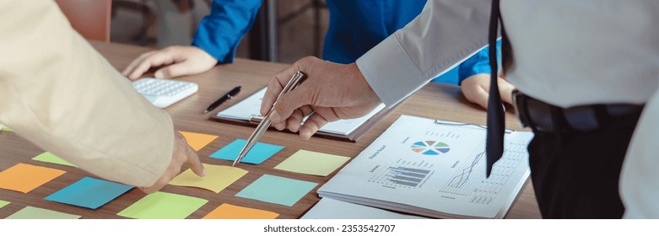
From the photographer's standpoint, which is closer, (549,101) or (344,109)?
(549,101)

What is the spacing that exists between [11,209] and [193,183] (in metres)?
0.28

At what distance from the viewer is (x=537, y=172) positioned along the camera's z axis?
1.04m

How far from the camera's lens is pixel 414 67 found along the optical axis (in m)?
1.36

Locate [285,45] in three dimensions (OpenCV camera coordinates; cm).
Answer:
(-26, -43, 456)

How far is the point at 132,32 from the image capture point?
4.39m

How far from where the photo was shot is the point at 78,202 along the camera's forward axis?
1191 mm

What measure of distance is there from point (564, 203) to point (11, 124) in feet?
2.36

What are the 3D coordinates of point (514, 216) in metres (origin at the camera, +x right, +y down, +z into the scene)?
(0.28, 0.15, 1.15)

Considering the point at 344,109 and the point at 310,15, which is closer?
the point at 344,109

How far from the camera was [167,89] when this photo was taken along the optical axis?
5.72 ft

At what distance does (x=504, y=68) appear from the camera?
3.56 feet

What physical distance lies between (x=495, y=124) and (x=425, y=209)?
17 centimetres

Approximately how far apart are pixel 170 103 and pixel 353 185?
0.61 meters

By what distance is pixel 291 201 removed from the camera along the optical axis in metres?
1.20

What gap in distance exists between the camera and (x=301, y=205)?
1.18m

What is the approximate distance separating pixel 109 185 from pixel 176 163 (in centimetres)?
14

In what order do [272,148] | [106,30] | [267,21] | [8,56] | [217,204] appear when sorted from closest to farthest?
[8,56], [217,204], [272,148], [106,30], [267,21]

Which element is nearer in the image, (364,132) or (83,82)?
(83,82)

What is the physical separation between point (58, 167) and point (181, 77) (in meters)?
0.59

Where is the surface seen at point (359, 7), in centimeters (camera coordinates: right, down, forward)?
(8, -29, 202)

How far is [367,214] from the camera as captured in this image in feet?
3.76

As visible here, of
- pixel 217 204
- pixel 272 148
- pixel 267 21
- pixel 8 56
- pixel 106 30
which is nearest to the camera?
pixel 8 56
